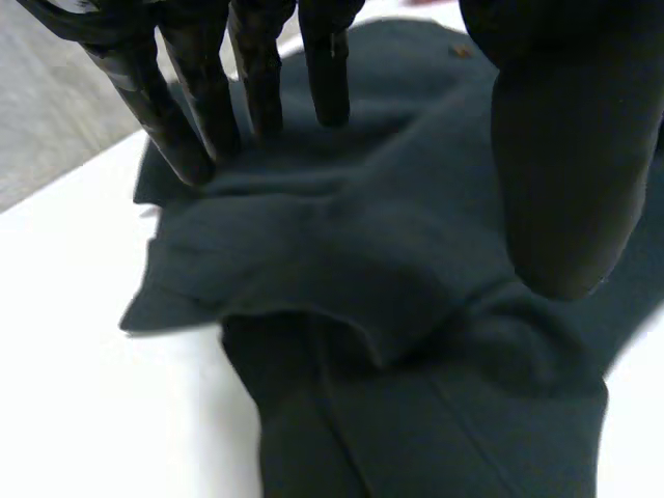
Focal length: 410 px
Not the pixel distance, the real one: how far is the spot at [34, 139] from the spot at [16, 170] (inches)? No need to be exact.
Around 2 in
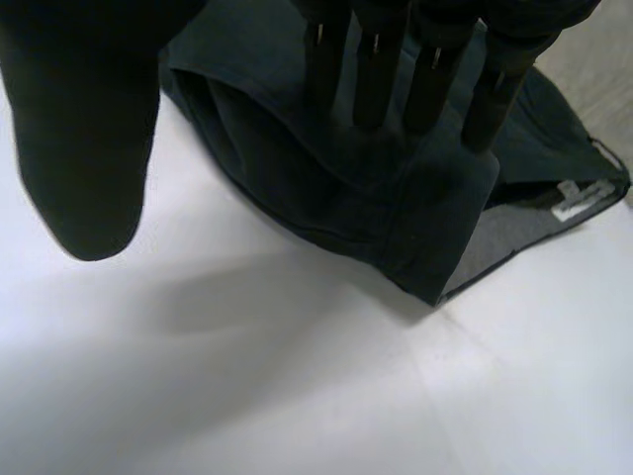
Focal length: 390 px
Not the pixel distance, the real one: how far is the spot at [434, 448] from the spot at [265, 313] (inches)? No need to be exact.
Around 4 in
